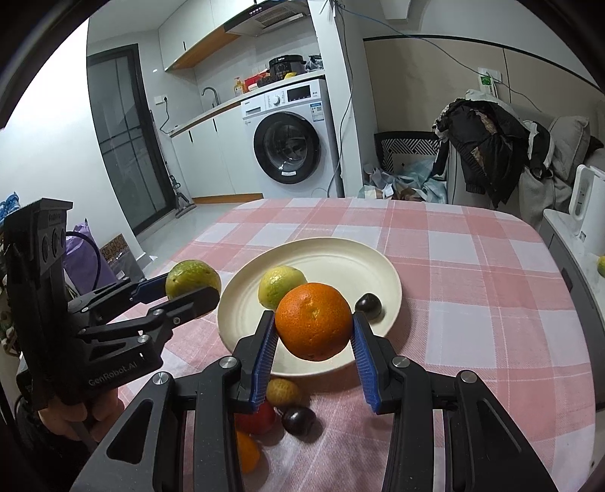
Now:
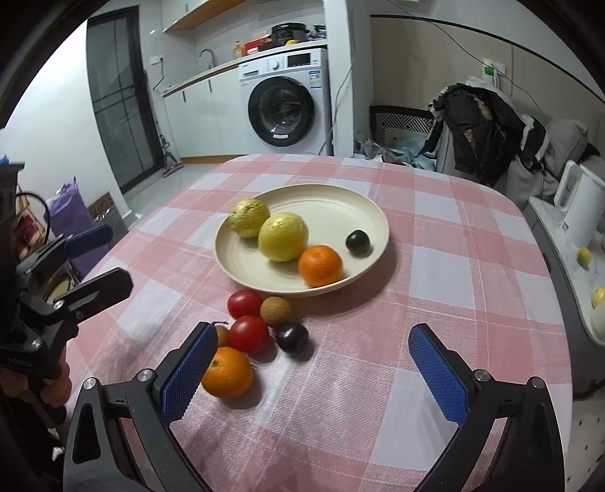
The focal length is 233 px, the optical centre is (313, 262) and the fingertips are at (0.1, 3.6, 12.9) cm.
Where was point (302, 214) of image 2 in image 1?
[309, 271]
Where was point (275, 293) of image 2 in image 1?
[280, 375]
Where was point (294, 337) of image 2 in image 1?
[300, 420]
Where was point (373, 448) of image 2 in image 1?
out of view
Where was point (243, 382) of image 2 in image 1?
[249, 463]
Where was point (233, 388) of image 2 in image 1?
[241, 465]
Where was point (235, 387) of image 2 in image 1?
[242, 466]
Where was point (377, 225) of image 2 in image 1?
[388, 283]
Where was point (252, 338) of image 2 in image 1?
[257, 422]
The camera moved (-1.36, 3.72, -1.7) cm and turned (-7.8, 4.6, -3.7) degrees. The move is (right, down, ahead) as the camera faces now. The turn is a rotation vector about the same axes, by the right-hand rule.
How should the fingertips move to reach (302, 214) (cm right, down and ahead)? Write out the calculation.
Match in image 1: (309, 271)
Lens distortion: too large to triangulate
Depth ≈ 30.6 cm
Right of the camera = (x − centre x) × depth ÷ focal length = (302 − 313) × 30.6 ÷ 233 = -1.4 cm
Down from the camera = (y − centre y) × depth ÷ focal length = (214 − 262) × 30.6 ÷ 233 = -6.3 cm
From the fingertips = (right, down, depth) − fingertips = (-1.4, -6.3, 30.6) − (0.1, 3.6, 12.9) = (-1.5, -9.9, 17.7) cm
Is that point where the fingertips would close? no
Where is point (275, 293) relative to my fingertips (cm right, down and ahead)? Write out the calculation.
Match in image 1: (280, 375)
Lens distortion: too large to triangulate
Depth ≈ 18.9 cm
Right of the camera = (x − centre x) × depth ÷ focal length = (275 − 313) × 18.9 ÷ 233 = -3.1 cm
Down from the camera = (y − centre y) × depth ÷ focal length = (293 − 262) × 18.9 ÷ 233 = 2.5 cm
From the fingertips = (right, down, depth) − fingertips = (-3.1, 2.5, 18.9) − (0.1, 3.6, 12.9) = (-3.2, -1.1, 6.0) cm
Is that point where the fingertips would close? no
